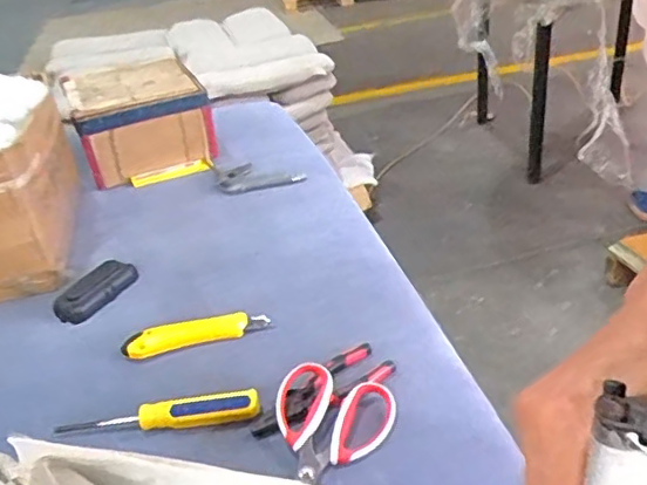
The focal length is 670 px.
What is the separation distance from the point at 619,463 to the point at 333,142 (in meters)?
2.136

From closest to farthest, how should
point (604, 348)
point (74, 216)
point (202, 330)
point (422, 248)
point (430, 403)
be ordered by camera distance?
point (604, 348) < point (430, 403) < point (202, 330) < point (74, 216) < point (422, 248)

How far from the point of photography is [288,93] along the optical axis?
6.763 ft

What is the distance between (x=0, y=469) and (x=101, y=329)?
430 millimetres

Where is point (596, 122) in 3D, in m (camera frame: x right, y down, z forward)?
(0.894, -0.394, 2.188)

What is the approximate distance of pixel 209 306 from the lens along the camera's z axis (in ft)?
2.640

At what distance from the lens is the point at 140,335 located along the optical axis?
0.737 meters

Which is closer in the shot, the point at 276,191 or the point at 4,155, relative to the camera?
the point at 4,155

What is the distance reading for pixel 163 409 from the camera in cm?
63.9

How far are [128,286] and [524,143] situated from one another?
222.5cm

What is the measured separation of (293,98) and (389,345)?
1461 millimetres

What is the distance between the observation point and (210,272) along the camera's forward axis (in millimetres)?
885

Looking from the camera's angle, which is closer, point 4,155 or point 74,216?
point 4,155

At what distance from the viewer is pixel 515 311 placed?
1887 mm

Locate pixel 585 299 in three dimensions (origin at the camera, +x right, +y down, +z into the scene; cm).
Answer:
(73.6, 16.0, 187.3)

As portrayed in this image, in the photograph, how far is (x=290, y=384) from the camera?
659 mm

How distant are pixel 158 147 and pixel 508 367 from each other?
1.021 m

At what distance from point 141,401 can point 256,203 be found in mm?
421

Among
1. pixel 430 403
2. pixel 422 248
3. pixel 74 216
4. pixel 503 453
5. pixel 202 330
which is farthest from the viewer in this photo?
pixel 422 248

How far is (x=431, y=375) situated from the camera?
0.679m

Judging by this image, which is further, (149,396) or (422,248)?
(422,248)

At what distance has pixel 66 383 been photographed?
0.700 meters

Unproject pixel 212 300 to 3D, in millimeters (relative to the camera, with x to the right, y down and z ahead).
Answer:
(-136, 71, 820)
